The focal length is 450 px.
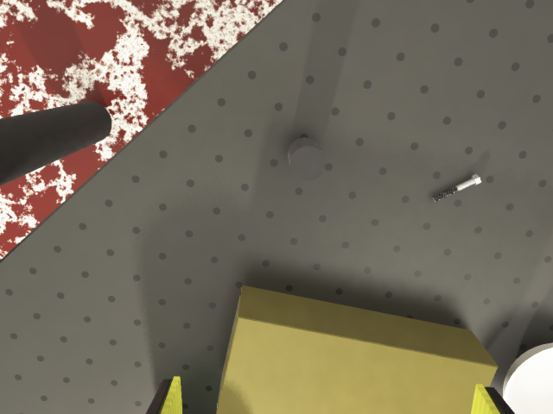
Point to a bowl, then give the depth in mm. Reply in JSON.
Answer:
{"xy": [530, 382], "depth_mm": 425}

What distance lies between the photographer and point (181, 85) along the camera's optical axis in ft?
3.235

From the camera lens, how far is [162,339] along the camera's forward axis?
41.1 cm

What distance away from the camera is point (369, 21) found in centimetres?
33.3

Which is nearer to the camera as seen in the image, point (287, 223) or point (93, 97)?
point (287, 223)

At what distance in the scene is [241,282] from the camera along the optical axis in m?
0.395

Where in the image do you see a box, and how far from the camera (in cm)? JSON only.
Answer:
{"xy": [345, 360], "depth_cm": 35.8}

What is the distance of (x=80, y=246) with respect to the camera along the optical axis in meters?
0.383

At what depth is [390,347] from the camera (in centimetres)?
35.5

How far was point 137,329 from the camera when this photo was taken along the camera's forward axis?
1.336ft

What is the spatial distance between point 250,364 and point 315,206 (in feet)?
0.448

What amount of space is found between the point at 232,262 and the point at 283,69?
0.540 feet

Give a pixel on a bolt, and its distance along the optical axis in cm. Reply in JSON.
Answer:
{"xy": [459, 187], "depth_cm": 36.5}

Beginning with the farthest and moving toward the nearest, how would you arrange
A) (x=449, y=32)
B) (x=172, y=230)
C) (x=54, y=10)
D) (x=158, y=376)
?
(x=54, y=10) → (x=158, y=376) → (x=172, y=230) → (x=449, y=32)

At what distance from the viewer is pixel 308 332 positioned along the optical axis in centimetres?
35.0

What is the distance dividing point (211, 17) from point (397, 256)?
0.747 metres

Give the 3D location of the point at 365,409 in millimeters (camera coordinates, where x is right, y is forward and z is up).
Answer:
(73, 372, -166)

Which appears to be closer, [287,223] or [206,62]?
[287,223]

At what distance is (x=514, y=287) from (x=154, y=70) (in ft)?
2.721

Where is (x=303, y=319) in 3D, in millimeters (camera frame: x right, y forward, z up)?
(22, 363, -90)
